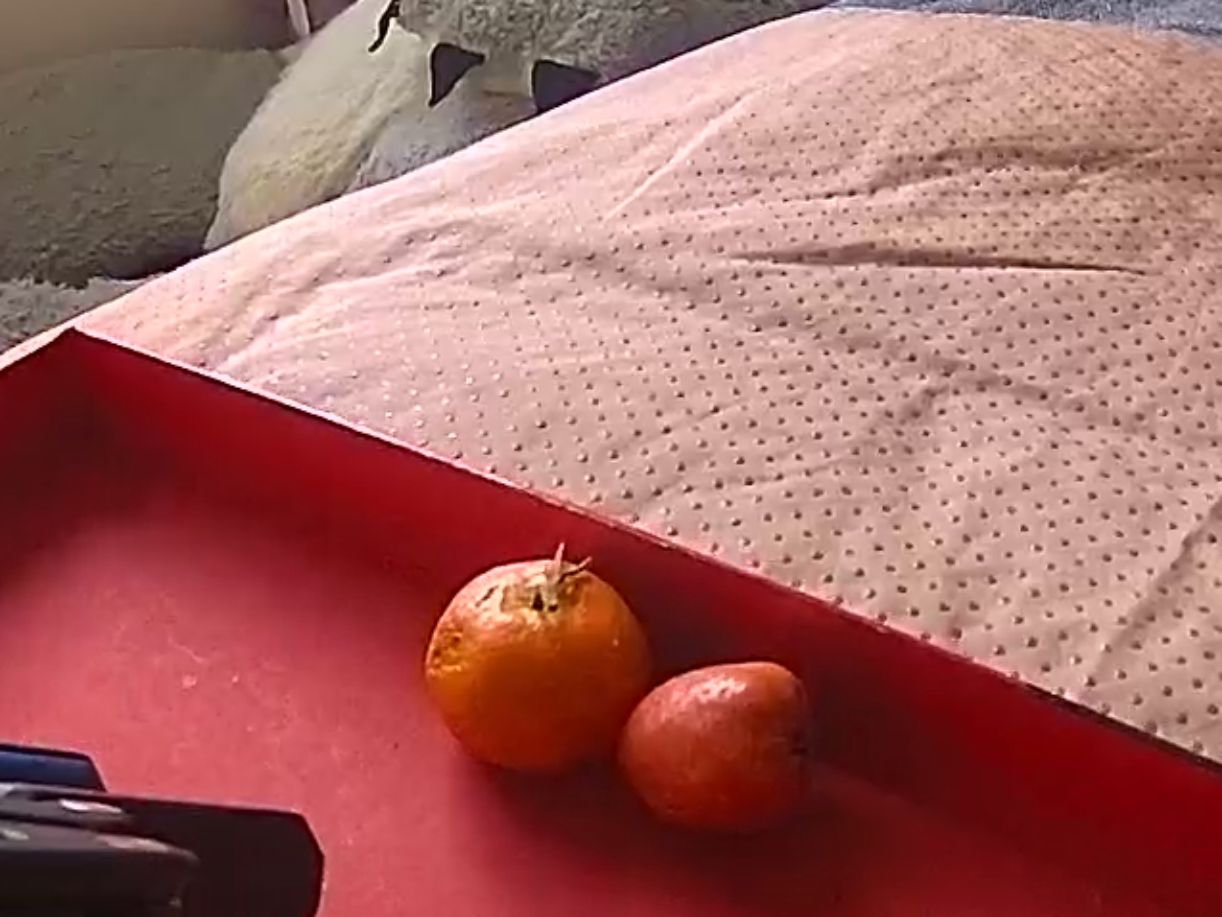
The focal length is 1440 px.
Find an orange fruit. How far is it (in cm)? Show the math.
Position in the image: (534, 666)
Endpoints: (482, 760), (590, 568)
Size in pixels = sqrt((590 - 482)^2 + (760 - 568)^2) = 220 px
Real size ≈ 3.9 cm
Depth = focal length * real size / size in pixels = 1440 * 3.9 / 220 = 25.5 cm
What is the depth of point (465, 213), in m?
0.410
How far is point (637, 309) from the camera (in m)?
0.376
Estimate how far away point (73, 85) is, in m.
0.992
